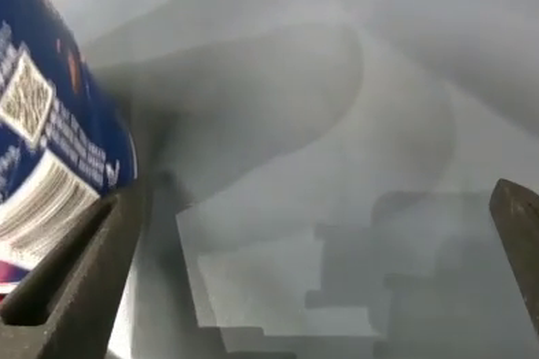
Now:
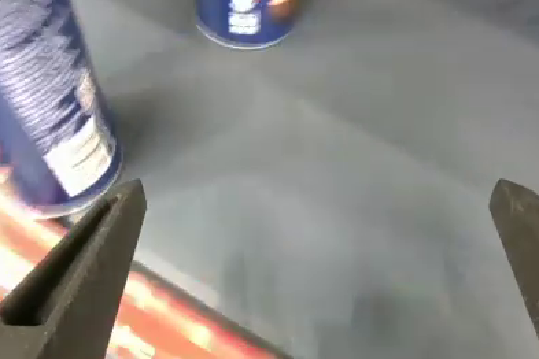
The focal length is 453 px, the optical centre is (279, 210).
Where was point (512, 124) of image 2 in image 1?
out of view
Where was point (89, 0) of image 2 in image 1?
out of view
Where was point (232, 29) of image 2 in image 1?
out of view
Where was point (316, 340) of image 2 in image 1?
out of view
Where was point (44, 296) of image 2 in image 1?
on the gripper
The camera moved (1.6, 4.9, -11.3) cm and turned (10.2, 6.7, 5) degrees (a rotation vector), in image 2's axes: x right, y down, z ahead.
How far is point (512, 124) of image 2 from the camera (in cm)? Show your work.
Same point in image 1: out of view, so can't triangulate
Depth by eye: about 29.9 cm
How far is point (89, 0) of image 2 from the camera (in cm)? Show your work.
Same point in image 1: out of view, so can't triangulate
Depth by eye: about 31.3 cm
